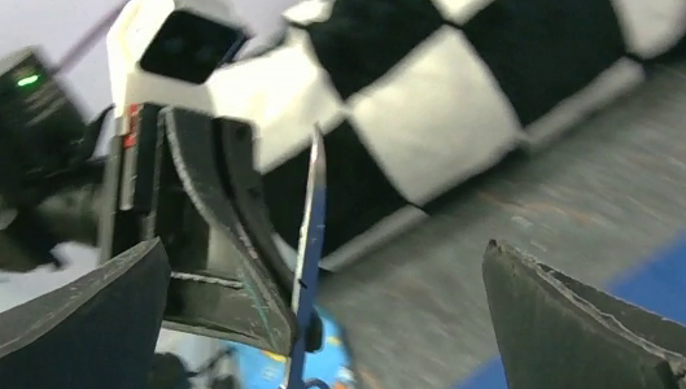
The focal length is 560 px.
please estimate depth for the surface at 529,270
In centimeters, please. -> 12.0 cm
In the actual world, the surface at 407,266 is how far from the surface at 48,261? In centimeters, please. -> 42.1 cm
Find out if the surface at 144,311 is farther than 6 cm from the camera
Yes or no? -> Yes
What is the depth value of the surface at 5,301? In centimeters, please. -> 52.3 cm
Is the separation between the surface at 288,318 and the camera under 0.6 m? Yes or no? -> Yes
